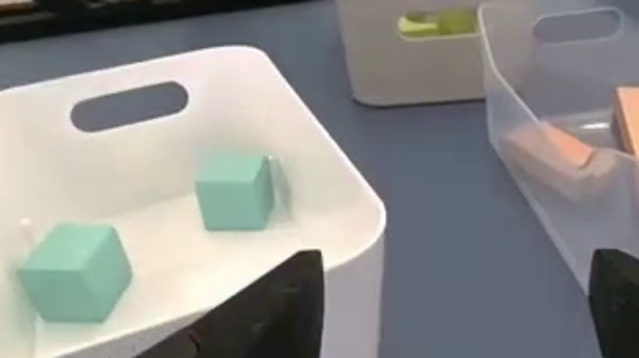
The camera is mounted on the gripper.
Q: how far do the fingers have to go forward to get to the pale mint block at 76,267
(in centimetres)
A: 13.0 centimeters forward.
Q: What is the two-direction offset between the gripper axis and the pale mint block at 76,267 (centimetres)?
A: Go 14.2 centimeters left and 7.3 centimeters down.
